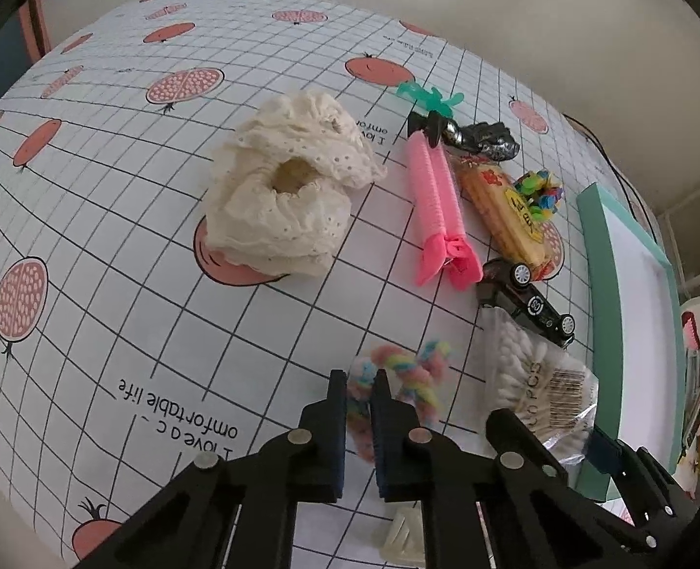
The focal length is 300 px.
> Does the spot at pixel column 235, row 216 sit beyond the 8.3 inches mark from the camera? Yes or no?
no
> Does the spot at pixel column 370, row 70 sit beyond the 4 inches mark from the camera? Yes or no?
yes
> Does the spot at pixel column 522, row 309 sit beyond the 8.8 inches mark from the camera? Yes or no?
no
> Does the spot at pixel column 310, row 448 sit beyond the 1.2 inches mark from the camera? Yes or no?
yes
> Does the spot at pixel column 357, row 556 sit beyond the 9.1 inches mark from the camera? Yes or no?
no
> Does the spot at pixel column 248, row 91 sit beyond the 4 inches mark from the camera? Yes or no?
yes
